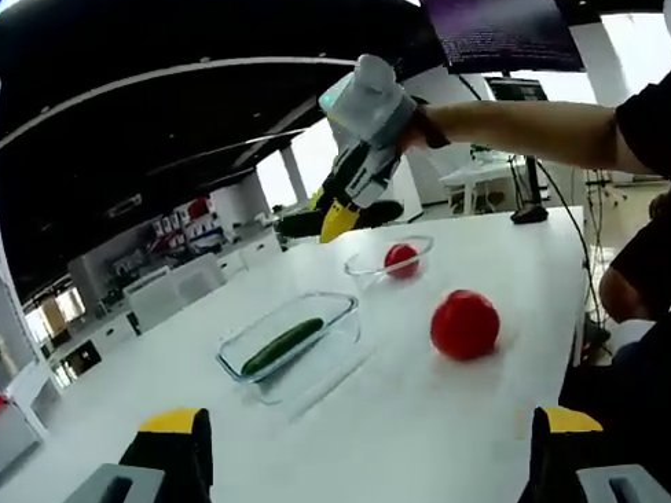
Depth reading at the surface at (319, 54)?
The surface at (319, 54) sits about 312 cm away.
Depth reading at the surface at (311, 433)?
The surface at (311, 433) sits about 25 cm away.
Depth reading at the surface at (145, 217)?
The surface at (145, 217) sits about 550 cm away.
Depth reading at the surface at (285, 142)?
The surface at (285, 142) sits about 559 cm away.
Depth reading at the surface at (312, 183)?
The surface at (312, 183) sits about 566 cm away.
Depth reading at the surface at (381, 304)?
The surface at (381, 304) sits about 48 cm away.
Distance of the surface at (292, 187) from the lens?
Close to 578 cm.
